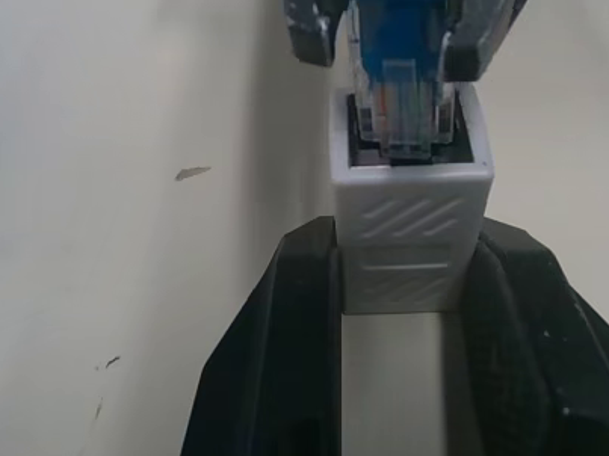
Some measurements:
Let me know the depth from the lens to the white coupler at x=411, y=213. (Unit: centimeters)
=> It's 7.6 cm away.
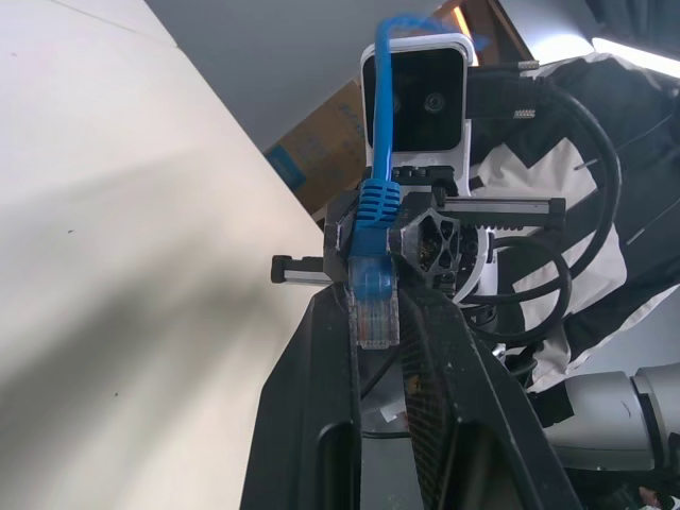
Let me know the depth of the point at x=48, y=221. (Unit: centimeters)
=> It's 24.4 cm away.
